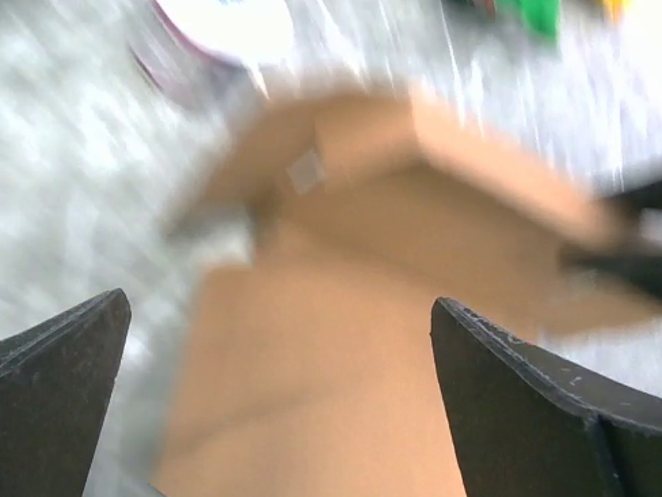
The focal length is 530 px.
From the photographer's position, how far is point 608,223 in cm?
25.4

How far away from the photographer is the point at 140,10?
1.002 ft

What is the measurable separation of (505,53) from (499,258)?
330 millimetres

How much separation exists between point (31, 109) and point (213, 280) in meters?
0.123

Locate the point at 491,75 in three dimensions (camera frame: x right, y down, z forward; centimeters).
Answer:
(14.9, -16.1, 50.2)

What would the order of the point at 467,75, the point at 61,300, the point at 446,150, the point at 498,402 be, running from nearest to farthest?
the point at 498,402 < the point at 446,150 < the point at 61,300 < the point at 467,75

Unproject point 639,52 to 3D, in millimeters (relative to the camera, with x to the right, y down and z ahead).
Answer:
(418, -266, 738)

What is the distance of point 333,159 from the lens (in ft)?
0.694

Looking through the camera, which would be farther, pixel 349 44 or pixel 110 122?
pixel 349 44

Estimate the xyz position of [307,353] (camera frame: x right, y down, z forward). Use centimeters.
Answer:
(-1.3, 5.8, 29.3)

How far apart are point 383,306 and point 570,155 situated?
1.025ft

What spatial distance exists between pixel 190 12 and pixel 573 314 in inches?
10.93

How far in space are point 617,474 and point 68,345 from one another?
100mm

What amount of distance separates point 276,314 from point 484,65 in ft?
1.122

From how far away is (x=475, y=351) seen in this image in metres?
0.113

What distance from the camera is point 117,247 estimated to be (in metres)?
0.253

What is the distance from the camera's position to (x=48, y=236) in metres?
0.236

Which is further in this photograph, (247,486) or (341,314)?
(341,314)

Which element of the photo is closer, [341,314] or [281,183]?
[281,183]

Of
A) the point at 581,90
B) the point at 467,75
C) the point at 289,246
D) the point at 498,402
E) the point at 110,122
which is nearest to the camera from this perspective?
the point at 498,402

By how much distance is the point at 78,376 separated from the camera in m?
0.114

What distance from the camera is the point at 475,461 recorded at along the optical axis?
11.3cm

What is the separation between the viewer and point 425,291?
0.351m
